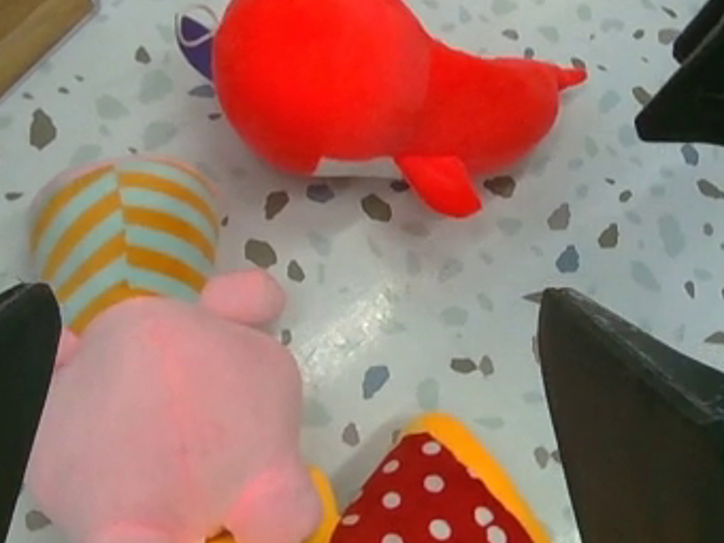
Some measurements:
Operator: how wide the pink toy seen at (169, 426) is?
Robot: 112 mm
